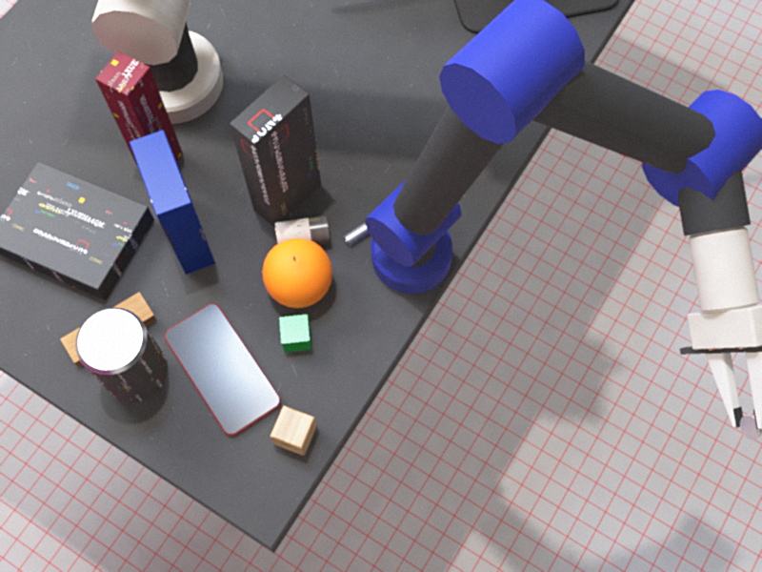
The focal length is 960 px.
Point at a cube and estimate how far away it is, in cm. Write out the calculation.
Position in the image: (293, 430)
Opposite edges: (286, 449), (300, 412)
Span in pixels = sqrt((300 - 286)**2 + (449 - 412)**2) = 40 px
Physical span ~ 4.2 cm
Distance = focal length * physical span / span in pixels = 960 * 4.2 / 40 = 100.8 cm
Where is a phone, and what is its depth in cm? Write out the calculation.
Position in the image: (222, 370)
Opposite edges: (188, 318), (256, 421)
Span in pixels = sqrt((256 - 188)**2 + (421 - 318)**2) = 123 px
Physical span ~ 14.8 cm
Distance = focal length * physical span / span in pixels = 960 * 14.8 / 123 = 115.5 cm
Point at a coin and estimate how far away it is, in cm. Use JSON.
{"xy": [750, 427], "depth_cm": 82.6}
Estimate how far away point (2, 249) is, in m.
1.116
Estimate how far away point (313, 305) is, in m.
1.119
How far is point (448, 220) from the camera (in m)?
1.030
